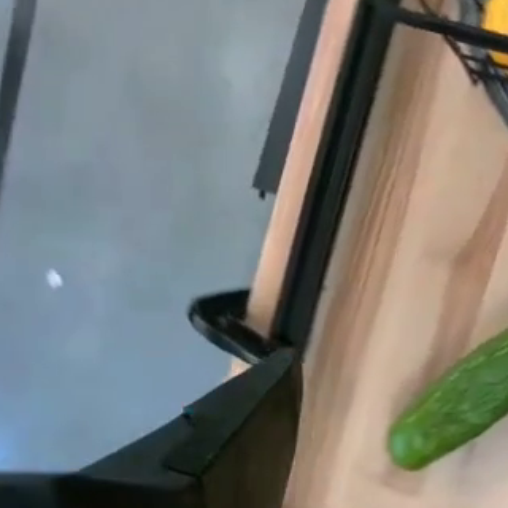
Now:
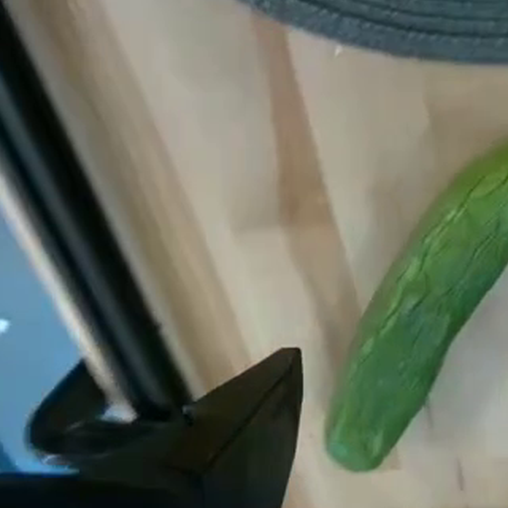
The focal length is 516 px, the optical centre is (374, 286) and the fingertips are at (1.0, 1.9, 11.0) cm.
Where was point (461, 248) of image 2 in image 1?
out of view
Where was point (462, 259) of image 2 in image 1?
out of view
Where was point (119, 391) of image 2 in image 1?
[270, 318]
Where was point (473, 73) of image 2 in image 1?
out of view
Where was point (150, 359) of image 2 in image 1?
[306, 307]
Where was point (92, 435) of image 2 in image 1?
[232, 331]
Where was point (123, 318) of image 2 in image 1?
[312, 269]
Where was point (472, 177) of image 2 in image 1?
out of view
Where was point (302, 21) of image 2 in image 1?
out of view
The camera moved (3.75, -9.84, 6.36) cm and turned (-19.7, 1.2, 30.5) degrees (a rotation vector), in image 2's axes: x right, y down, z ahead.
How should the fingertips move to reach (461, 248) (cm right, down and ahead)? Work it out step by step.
In image 1: out of view, so can't triangulate
Depth by eye ≈ 16.9 cm
Right of the camera = (x - centre x) · depth / focal length = (461 - 374) · 16.9 / 516 = 2.8 cm
Down from the camera = (y - centre y) · depth / focal length = (248 - 286) · 16.9 / 516 = -1.2 cm
From the fingertips = (right, down, depth) - fingertips = (2.8, -1.2, 16.9) - (1.0, 1.9, 11.0) = (1.8, -3.1, 5.9) cm
Between the fingers? no
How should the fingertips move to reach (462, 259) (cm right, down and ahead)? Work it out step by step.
In image 1: out of view, so can't triangulate
Depth by eye ≈ 17.0 cm
Right of the camera = (x - centre x) · depth / focal length = (462 - 374) · 17.0 / 516 = 2.9 cm
Down from the camera = (y - centre y) · depth / focal length = (259 - 286) · 17.0 / 516 = -0.9 cm
From the fingertips = (right, down, depth) - fingertips = (2.9, -0.9, 17.0) - (1.0, 1.9, 11.0) = (1.9, -2.8, 6.0) cm
Between the fingers? no
